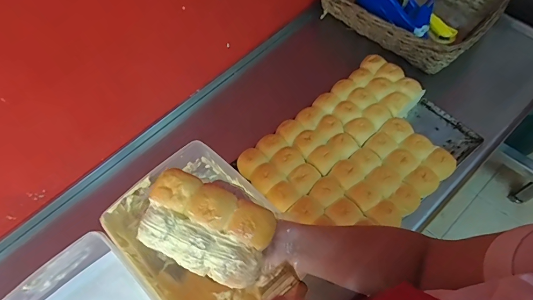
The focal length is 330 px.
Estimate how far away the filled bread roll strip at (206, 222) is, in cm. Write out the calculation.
Edges: (139, 222), (264, 273)
Physical size ≈ 16.5 cm
Size in the image = √((264 − 139)² + (273 − 222)²) = 135 px
Distance from the camera = focal length × physical size ÷ size in the image = 330 × 16.5 ÷ 135 = 40.3 cm
